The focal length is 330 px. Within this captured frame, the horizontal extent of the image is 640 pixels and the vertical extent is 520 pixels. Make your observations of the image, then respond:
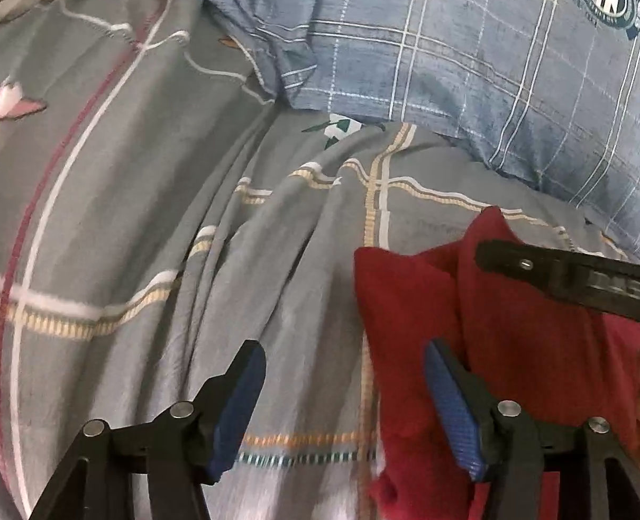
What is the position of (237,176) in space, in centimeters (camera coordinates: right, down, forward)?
(-5.1, -5.1, 19.4)

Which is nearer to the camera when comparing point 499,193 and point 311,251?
point 311,251

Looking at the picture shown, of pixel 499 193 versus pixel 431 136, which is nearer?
pixel 499 193

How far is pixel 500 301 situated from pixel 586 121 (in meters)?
0.374

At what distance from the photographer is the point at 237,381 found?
8.7 centimetres

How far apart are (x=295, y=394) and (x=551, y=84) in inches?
17.46

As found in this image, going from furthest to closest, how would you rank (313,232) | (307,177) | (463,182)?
(463,182)
(307,177)
(313,232)

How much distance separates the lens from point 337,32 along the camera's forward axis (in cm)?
31.1

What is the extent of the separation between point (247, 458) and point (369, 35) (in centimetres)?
40.5

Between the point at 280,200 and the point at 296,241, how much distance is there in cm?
3.1

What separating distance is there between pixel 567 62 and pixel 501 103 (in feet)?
0.419

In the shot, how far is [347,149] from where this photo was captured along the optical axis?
237 mm

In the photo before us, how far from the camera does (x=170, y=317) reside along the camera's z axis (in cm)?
14.1

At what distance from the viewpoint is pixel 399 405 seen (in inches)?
4.65

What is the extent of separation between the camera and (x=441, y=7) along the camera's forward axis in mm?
280

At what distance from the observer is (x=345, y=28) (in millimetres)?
316

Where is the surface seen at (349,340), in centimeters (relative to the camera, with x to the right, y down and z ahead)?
(1.3, 3.7, 14.9)

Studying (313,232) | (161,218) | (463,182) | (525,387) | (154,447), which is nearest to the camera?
(154,447)

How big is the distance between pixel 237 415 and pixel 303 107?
0.289m

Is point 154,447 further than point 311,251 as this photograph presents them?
No

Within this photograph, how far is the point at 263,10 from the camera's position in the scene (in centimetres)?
26.5

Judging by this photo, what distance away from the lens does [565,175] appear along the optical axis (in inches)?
14.19

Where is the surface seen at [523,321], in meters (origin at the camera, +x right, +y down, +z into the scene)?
(0.099, 0.030, 0.137)
